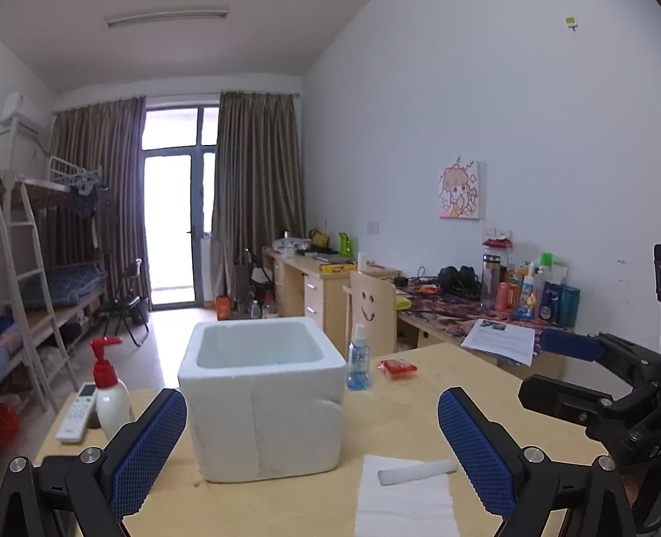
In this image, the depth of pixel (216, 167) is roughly 3.35m.
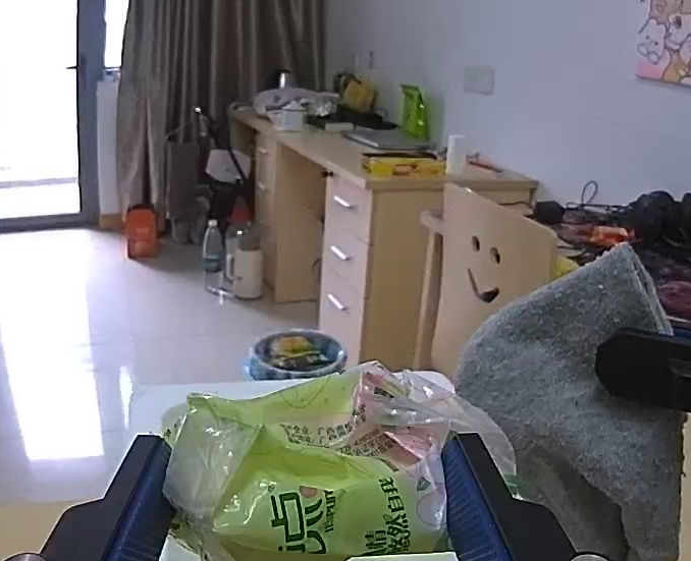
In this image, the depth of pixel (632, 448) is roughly 0.16m.
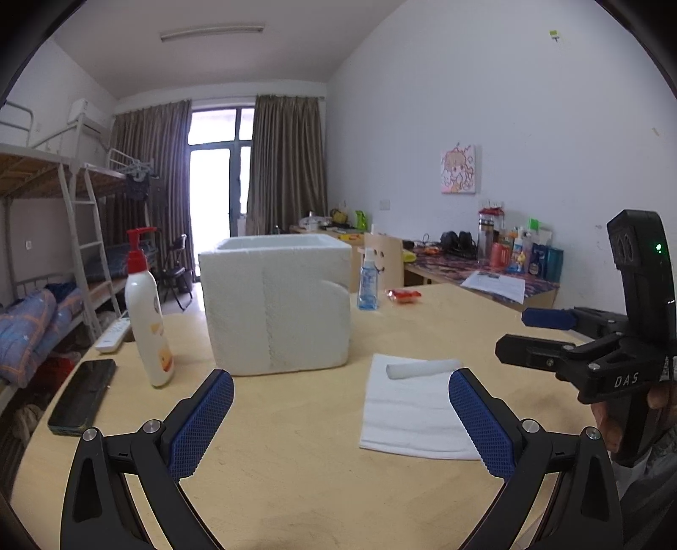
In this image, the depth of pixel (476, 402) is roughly 0.08m.
